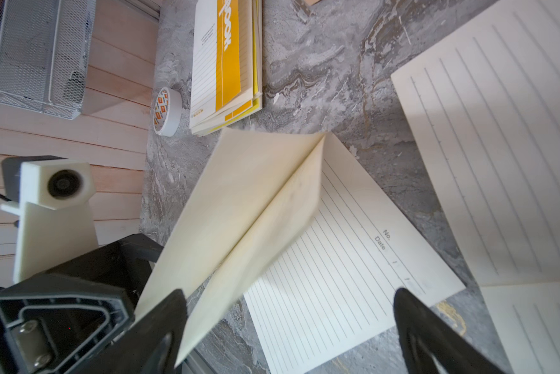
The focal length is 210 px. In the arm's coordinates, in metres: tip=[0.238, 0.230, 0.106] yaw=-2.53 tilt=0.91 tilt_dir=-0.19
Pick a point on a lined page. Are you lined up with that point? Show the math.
Lined page: at (345, 257)
Where the gripper would land, going straight down: (375, 265)
Error right in the image ≈ -0.025 m
Error up in the image ≈ 0.002 m
Image right, in the arm's axes = (cos(yaw), sin(yaw)) = (cos(-2.53), sin(-2.53)) = (-0.819, -0.574)
Image up, in the arm's axes = (-sin(yaw), cos(yaw)) = (0.574, -0.819)
Move = error right × image right + error up × image up = -0.025 × (-0.819, -0.574) + 0.002 × (0.574, -0.819) = (0.022, 0.013) m
New position = tip + move = (0.238, 0.230) + (0.022, 0.013) = (0.260, 0.243) m
Length of the move = √(0.022² + 0.013²) = 0.026 m
Lined up (within 0.02 m)? 0.026 ≥ 0.02, so no
